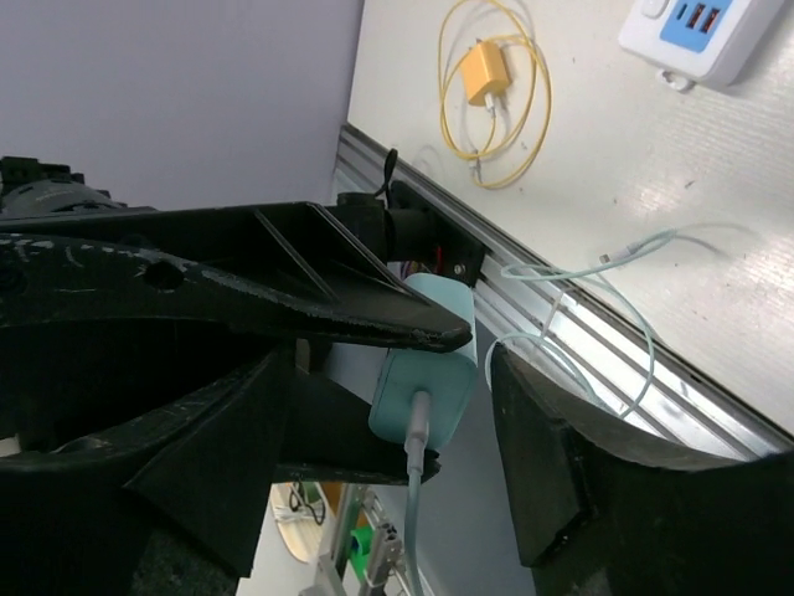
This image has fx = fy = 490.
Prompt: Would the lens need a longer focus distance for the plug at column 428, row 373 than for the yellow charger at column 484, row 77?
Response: no

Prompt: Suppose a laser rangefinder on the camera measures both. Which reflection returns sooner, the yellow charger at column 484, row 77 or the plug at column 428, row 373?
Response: the plug

